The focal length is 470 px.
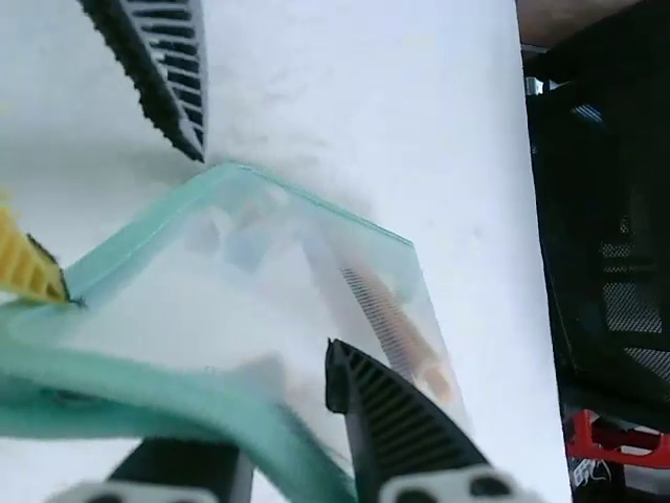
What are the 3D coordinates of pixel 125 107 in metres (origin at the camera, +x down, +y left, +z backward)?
(-0.070, 0.107, -0.230)

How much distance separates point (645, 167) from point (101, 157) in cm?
51.2

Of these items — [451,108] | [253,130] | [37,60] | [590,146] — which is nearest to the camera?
[37,60]

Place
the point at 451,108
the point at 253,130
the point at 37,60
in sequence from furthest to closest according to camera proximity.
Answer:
the point at 451,108, the point at 253,130, the point at 37,60

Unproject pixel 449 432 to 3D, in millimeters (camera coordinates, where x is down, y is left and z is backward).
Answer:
(36, -21, -94)

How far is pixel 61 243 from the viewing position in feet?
0.707

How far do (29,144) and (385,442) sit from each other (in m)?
0.205

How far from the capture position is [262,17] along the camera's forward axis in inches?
10.61

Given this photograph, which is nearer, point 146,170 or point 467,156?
point 146,170

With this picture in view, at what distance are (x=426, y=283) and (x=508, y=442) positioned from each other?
0.592ft

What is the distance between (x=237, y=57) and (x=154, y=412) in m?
0.218

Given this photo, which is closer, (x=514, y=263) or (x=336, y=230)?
(x=336, y=230)

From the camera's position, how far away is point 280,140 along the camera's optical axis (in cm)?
27.9

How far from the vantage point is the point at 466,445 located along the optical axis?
91mm

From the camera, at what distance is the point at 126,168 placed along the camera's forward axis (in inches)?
9.10

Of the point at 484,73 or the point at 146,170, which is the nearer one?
the point at 146,170

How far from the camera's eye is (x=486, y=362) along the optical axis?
0.399 meters

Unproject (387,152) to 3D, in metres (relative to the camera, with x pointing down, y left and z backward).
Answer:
(-0.069, -0.029, -0.328)

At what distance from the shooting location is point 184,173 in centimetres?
24.4

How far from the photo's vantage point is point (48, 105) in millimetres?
211

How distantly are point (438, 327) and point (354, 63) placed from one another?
0.198 m

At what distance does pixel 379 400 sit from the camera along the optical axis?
103 mm

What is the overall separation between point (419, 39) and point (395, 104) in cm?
5.4
